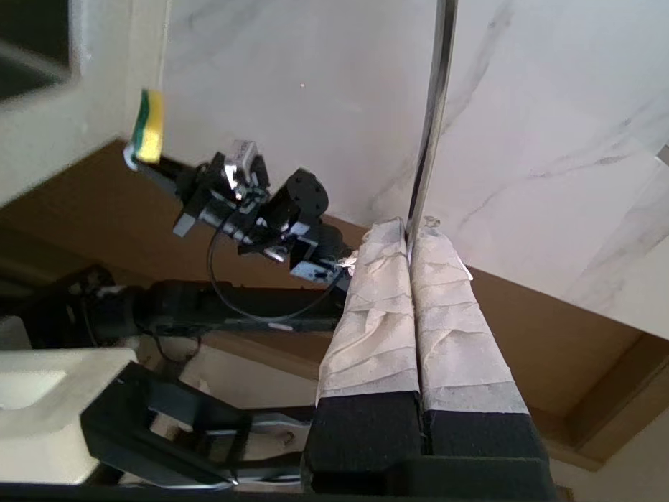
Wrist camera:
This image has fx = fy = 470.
Of the point at (27,456) and the point at (408,43), the one with the larger depth is the point at (408,43).
The camera is separated from the point at (197,26) by 67 centimeters.
Between the point at (483,246) and the point at (142,391), the more distant from the lens is the point at (483,246).
The straight-line distance between the point at (563,290) and the point at (408,43) is 49 centimeters.
Measured from the camera, the point at (563,290) is 79 centimeters away.
From where the picture was taken, the point at (501,263) is about 78 centimeters away.
